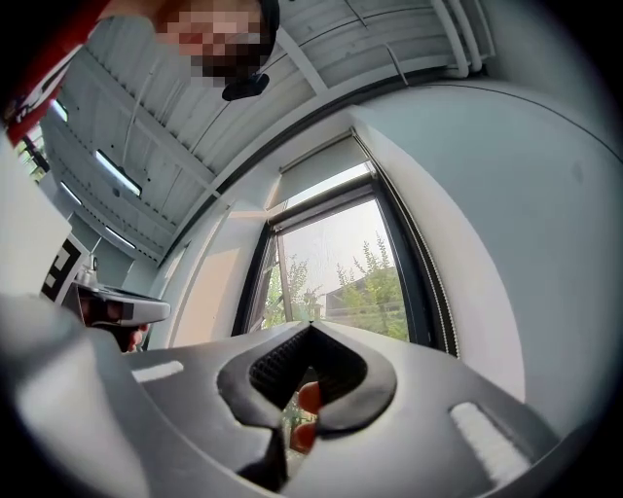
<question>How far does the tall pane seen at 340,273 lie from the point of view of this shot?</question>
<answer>The tall pane seen at 340,273 sits 29.8 inches from the camera.</answer>
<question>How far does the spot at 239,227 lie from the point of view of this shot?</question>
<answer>The spot at 239,227 sits 29.7 inches from the camera.</answer>
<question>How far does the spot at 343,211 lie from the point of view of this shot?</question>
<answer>The spot at 343,211 sits 32.7 inches from the camera.</answer>
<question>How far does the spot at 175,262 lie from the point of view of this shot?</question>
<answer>The spot at 175,262 sits 90.7 inches from the camera.</answer>
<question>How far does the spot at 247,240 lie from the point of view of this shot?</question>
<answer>The spot at 247,240 sits 30.9 inches from the camera.</answer>
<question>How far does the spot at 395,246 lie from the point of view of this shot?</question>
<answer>The spot at 395,246 sits 16.6 inches from the camera.</answer>
